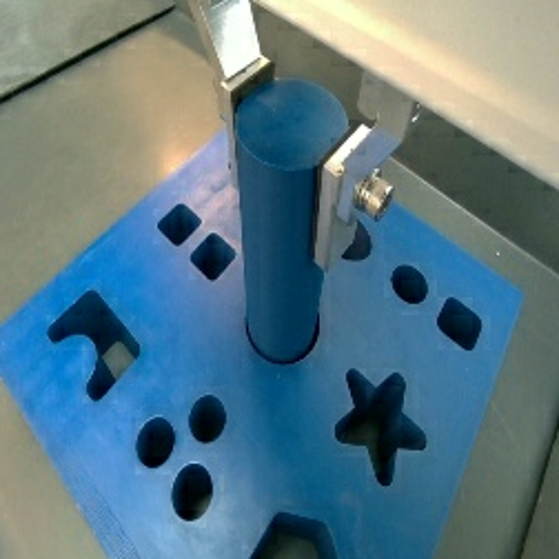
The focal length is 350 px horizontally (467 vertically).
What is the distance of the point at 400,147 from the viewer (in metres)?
0.351

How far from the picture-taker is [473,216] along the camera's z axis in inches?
12.82

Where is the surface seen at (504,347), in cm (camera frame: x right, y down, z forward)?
(13.2, 3.0, 20.4)

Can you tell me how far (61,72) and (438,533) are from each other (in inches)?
19.72

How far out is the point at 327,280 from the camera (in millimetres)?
220

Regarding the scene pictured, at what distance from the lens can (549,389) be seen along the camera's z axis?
25.0 cm

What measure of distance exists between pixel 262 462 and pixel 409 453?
73 millimetres

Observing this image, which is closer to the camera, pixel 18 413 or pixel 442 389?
pixel 442 389

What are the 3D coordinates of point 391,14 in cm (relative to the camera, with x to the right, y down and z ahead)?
(2.5, -4.4, 7.6)

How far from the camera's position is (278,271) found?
14.0 cm

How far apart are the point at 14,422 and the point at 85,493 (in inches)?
4.16

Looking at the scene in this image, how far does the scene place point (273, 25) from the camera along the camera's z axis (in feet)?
1.275

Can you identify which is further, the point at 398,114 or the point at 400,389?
the point at 400,389

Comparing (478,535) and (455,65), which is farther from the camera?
(478,535)

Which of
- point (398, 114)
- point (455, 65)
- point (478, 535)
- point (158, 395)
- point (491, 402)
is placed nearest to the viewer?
point (455, 65)

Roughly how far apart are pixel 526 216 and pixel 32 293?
0.413 metres

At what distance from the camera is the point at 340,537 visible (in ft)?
0.512

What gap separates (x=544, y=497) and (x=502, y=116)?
212 millimetres

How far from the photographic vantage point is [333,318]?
20.8cm

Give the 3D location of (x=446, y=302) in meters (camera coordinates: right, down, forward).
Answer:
(0.106, 0.011, 0.221)

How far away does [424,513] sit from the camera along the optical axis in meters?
0.162

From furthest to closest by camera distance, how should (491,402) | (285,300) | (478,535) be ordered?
(491,402) → (478,535) → (285,300)

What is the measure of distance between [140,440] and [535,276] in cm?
32.0
